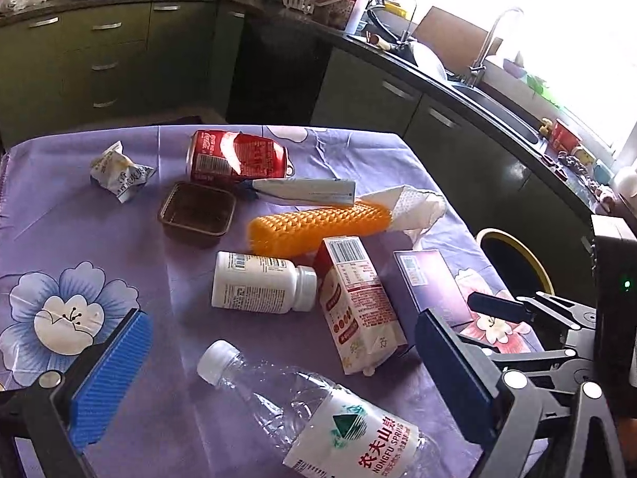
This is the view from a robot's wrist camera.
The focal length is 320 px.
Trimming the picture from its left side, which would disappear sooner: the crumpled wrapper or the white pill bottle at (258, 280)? the crumpled wrapper
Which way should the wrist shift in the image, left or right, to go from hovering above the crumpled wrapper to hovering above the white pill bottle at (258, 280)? right
